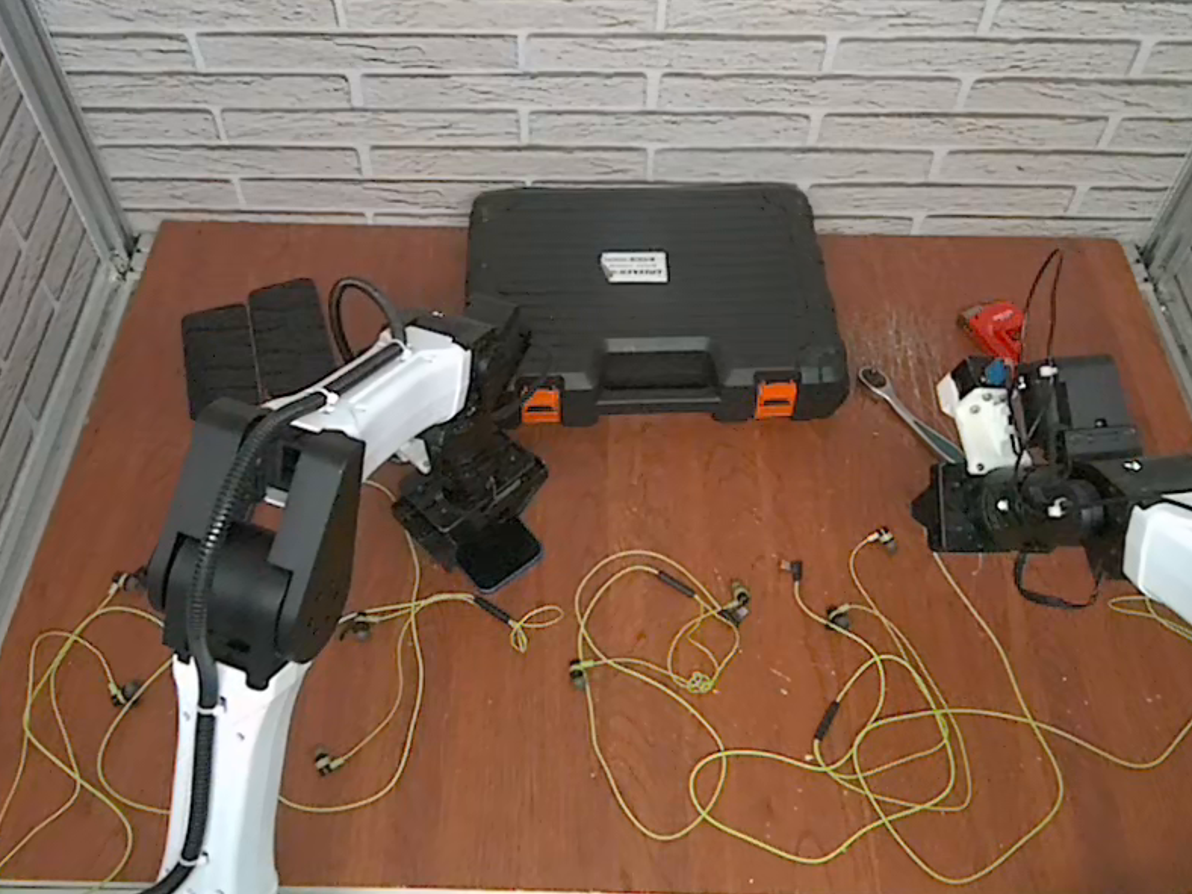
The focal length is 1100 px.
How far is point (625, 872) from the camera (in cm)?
82.4
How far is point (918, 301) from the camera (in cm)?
119.7
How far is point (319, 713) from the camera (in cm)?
90.0
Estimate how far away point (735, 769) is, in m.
0.873
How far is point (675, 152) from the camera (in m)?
1.181
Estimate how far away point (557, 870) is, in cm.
82.6
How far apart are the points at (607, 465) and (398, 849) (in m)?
0.384
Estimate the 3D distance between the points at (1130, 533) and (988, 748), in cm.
33.7
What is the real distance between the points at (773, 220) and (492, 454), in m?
0.455
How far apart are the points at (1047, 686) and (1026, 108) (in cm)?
58.1
